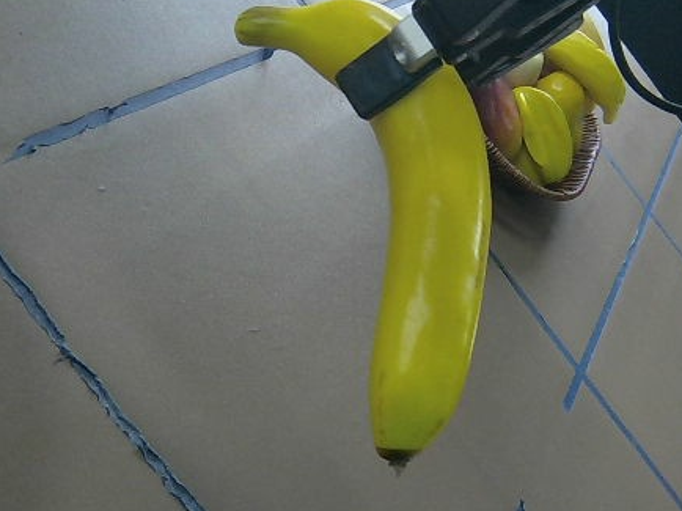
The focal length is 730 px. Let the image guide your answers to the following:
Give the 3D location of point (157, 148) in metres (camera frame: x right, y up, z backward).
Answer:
(-0.119, 0.069, -0.470)

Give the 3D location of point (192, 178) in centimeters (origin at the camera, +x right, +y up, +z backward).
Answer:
(-9.8, 5.1, -47.8)

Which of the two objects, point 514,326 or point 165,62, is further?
point 514,326

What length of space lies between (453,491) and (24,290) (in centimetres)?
30.8

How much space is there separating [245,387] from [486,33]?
254mm

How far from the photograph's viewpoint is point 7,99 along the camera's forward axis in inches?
16.23

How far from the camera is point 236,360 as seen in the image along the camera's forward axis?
0.433 metres

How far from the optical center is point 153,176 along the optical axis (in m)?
0.457

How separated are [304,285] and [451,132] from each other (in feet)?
0.799

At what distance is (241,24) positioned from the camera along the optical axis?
11.87 inches

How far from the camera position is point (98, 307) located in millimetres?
390

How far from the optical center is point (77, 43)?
468 mm

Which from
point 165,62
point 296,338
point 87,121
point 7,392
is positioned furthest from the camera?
point 165,62

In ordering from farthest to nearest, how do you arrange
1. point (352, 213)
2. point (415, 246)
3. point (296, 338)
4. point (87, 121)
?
1. point (352, 213)
2. point (296, 338)
3. point (87, 121)
4. point (415, 246)

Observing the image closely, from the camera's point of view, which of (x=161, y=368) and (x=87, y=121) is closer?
(x=161, y=368)

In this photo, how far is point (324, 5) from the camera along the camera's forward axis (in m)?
0.296

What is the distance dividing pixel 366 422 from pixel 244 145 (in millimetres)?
213

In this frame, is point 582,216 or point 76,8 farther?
point 582,216

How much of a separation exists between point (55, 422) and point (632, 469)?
521 mm

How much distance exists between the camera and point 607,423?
2.202 ft

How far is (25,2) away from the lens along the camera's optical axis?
0.454 metres

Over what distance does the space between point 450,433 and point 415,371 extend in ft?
0.956

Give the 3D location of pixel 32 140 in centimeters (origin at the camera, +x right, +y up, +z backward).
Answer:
(-17.5, 6.5, -41.1)
